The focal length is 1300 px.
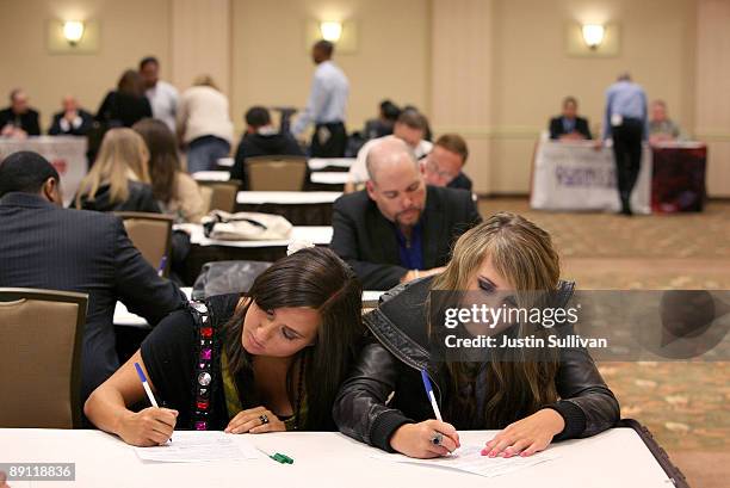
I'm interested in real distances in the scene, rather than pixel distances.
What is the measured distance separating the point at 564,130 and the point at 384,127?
17.3 ft

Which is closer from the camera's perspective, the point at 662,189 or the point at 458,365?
the point at 458,365

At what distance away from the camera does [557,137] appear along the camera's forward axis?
16.9 meters

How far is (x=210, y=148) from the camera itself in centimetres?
1262

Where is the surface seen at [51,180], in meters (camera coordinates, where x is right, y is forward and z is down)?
(-1.06, 4.43, -0.21)

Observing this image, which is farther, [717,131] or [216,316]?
[717,131]

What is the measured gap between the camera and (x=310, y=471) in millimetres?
2562

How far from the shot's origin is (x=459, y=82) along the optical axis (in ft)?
58.1

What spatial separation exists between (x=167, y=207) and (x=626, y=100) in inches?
379

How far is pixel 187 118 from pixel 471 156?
5.96 meters

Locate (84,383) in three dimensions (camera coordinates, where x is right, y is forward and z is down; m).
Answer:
(-0.87, 4.02, 0.43)

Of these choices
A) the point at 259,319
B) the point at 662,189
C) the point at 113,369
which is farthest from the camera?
the point at 662,189

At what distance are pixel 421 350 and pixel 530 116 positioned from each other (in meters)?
15.5

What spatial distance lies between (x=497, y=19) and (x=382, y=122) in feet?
19.4

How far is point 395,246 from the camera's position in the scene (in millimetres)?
5164

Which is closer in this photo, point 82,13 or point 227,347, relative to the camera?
point 227,347

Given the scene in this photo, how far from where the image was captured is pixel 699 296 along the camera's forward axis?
122 inches

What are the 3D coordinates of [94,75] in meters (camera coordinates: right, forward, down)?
(-3.68, 17.77, -2.29)

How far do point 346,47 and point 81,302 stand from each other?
48.3 feet

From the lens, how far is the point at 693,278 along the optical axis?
384 inches

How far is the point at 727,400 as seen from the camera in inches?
245

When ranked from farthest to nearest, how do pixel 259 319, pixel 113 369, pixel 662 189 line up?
1. pixel 662 189
2. pixel 113 369
3. pixel 259 319

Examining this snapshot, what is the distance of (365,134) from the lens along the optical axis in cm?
1368
